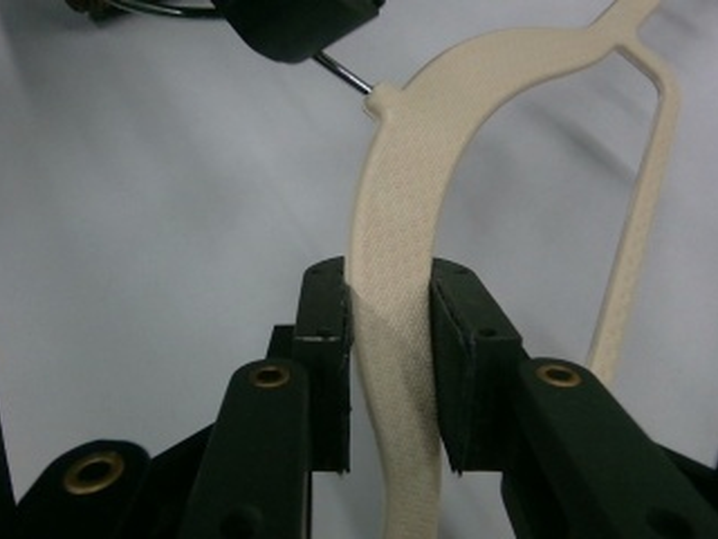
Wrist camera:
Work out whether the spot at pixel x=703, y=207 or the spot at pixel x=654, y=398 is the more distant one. Farther: the spot at pixel x=703, y=207
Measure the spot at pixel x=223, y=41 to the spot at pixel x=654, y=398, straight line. Around 20.3 cm, point to point.
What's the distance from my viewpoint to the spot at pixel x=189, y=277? Looks like 14.7 cm.
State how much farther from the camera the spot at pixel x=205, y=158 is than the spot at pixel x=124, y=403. by 4.4 cm
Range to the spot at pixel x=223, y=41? Looks like 20.6 cm.
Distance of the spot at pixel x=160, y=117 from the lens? Estimated at 18.3 cm.
